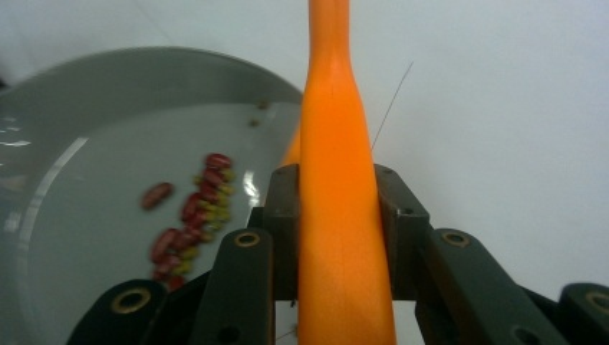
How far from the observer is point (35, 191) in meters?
0.170

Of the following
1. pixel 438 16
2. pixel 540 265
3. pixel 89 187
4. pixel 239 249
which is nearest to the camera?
pixel 239 249

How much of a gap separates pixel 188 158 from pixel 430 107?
148mm

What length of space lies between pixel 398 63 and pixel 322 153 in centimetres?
14.9

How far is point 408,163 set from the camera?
170 mm

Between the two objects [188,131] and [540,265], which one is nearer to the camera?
[540,265]

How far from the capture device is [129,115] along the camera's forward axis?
196 millimetres

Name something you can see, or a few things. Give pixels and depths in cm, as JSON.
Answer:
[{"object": "beans", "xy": [188, 219], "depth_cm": 15.8}, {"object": "pan", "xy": [86, 157], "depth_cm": 18.4}]

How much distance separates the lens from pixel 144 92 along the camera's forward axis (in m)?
0.195

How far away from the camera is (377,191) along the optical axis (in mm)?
90

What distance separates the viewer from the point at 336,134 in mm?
99

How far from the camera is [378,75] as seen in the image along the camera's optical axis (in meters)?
0.208

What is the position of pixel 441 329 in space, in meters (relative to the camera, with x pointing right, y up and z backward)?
(0.029, -0.033, -0.065)

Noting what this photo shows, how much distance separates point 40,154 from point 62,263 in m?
0.072

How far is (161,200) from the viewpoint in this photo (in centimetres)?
16.5

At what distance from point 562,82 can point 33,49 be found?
377mm

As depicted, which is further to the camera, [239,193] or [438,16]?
[438,16]

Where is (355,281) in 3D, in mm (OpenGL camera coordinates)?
(12, -25, -73)
